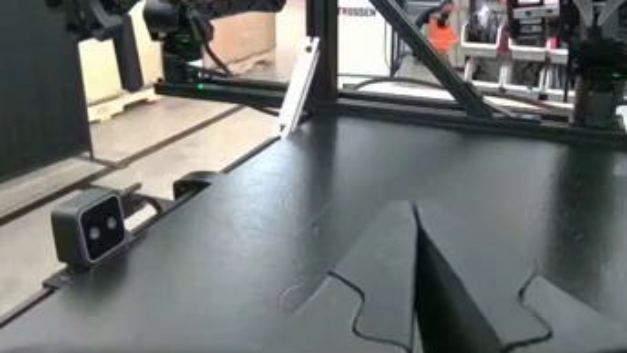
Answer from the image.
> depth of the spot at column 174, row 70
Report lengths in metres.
0.925 metres
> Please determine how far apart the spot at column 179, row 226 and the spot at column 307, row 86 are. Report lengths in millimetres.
322 millimetres
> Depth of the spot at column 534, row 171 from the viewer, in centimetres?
61.9 centimetres
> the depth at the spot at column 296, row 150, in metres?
0.694 metres
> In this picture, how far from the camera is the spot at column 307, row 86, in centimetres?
77.9 centimetres
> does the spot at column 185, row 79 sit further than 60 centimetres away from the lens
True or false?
true
